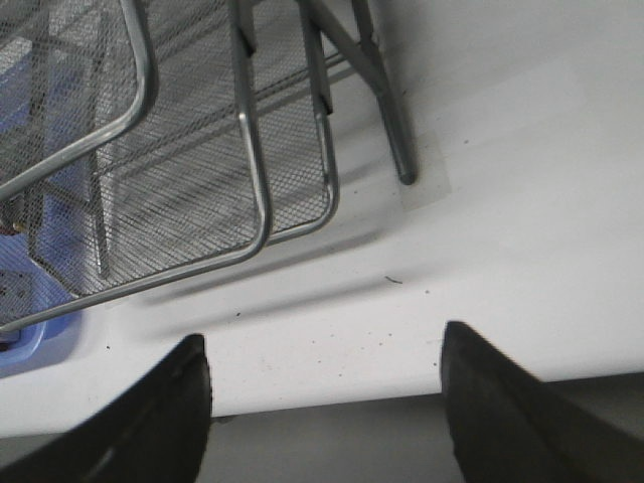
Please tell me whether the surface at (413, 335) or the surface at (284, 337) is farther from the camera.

the surface at (284, 337)

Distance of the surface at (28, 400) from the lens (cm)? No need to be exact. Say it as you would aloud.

forty-six centimetres

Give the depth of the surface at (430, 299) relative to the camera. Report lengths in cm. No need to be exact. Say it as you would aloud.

twenty-seven centimetres

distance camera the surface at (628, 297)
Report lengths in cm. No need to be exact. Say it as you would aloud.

twenty-two centimetres

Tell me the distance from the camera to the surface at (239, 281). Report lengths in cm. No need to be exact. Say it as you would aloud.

thirty-five centimetres

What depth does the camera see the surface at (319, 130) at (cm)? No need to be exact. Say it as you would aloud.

twenty-five centimetres

